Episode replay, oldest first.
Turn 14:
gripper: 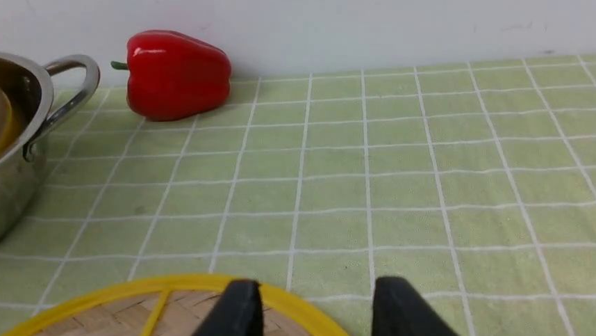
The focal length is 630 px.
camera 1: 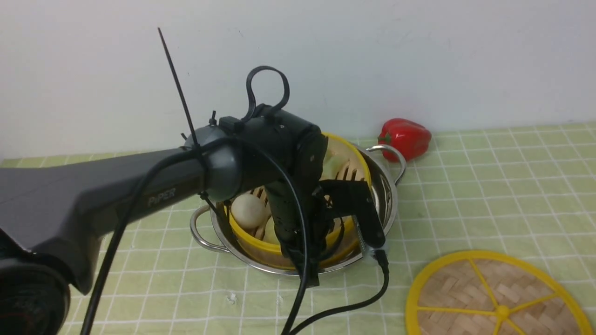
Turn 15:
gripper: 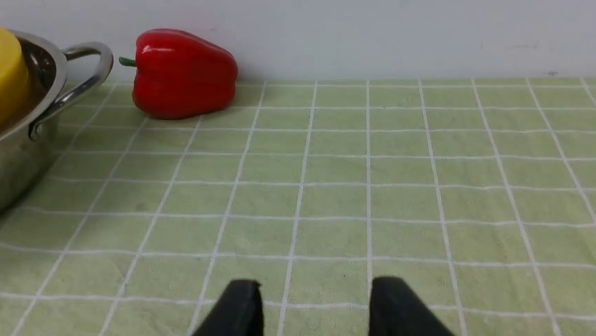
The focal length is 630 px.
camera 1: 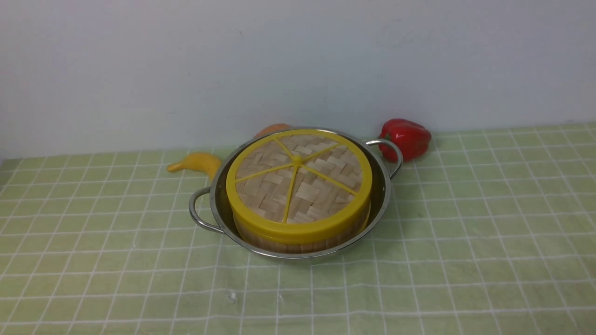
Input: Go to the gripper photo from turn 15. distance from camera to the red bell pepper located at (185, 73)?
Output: Estimated at 486 mm.
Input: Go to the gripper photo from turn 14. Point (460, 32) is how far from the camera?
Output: Maybe 537 mm.
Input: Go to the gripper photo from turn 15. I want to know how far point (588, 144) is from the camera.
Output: That's 437 mm.
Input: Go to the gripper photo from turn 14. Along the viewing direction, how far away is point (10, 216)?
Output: It's about 375 mm away.
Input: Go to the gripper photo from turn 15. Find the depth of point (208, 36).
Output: 560 mm or so.
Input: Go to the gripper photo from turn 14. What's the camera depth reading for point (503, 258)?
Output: The camera is 326 mm from point (503, 258).
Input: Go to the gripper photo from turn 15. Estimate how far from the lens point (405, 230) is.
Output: Maybe 363 mm.
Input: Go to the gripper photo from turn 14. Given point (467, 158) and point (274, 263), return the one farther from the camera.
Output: Point (467, 158) lies farther out.
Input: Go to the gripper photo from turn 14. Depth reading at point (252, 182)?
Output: Approximately 407 mm.
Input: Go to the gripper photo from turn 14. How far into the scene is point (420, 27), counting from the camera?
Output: Around 537 mm.
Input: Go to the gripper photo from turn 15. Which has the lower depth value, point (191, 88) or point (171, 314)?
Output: Point (171, 314) is closer to the camera.
